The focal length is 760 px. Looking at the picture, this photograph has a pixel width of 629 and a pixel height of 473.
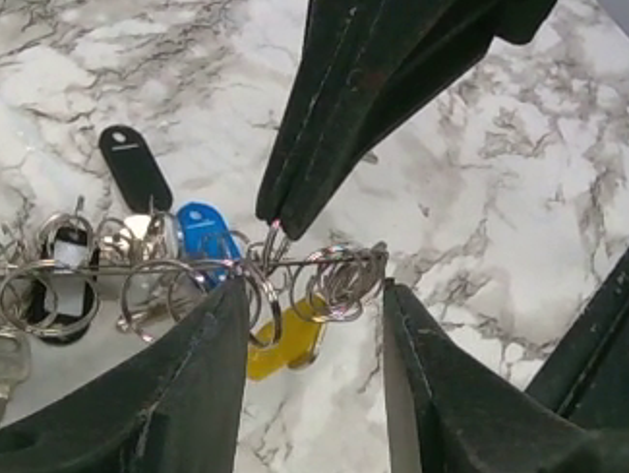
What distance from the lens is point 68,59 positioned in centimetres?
35.2

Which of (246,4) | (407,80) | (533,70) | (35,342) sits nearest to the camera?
(407,80)

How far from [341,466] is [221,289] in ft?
0.66

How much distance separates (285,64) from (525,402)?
36.2cm

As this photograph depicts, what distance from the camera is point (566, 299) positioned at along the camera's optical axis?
1.503 feet

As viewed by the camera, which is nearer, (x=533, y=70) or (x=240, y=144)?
(x=240, y=144)

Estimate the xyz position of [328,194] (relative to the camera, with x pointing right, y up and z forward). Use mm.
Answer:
(3, 10, 175)

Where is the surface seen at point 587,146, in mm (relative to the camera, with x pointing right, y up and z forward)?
(208, 68, 566)

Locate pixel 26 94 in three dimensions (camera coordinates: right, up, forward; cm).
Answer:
(-12.5, 6.2, 33.1)

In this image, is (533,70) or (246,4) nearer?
(246,4)

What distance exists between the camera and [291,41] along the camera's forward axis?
0.44 m

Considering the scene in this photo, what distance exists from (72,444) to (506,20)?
0.516 feet

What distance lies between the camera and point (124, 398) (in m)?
0.09

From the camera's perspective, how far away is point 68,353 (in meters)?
0.29

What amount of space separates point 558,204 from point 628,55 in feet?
0.89

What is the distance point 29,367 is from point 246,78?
7.83 inches

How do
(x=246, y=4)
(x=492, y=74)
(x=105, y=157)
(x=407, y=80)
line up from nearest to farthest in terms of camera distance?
(x=407, y=80), (x=105, y=157), (x=246, y=4), (x=492, y=74)

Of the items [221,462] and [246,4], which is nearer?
[221,462]

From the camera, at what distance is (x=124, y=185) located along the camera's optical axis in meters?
0.33

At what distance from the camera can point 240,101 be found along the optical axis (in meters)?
0.40

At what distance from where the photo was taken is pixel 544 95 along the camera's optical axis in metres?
0.57

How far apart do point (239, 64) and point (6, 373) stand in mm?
211

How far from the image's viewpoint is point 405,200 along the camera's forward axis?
42.6cm
